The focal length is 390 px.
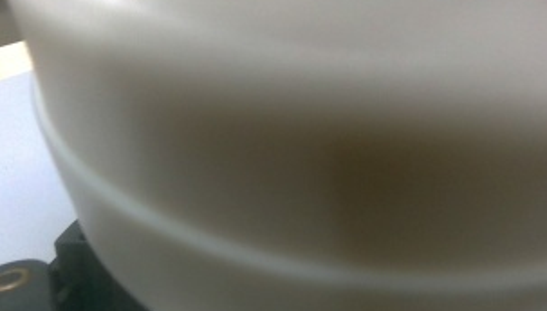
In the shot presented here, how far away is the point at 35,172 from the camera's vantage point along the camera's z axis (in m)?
0.18

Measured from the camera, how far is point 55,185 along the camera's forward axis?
0.577 feet

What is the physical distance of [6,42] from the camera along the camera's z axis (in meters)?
1.21

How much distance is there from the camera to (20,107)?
8.67 inches

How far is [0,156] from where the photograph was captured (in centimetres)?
18.9

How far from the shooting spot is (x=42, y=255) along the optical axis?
147mm
